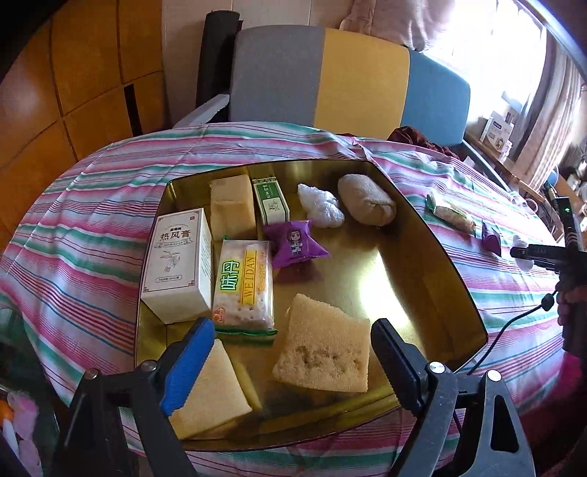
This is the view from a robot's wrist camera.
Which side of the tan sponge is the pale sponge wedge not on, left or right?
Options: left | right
right

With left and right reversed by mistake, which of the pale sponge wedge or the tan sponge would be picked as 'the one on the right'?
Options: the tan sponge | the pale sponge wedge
the pale sponge wedge

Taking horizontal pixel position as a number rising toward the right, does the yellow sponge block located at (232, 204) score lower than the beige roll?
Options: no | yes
yes

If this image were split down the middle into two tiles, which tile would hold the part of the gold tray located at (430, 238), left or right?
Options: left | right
right

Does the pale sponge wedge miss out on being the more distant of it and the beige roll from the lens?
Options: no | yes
yes

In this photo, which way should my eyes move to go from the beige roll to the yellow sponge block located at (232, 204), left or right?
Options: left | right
left

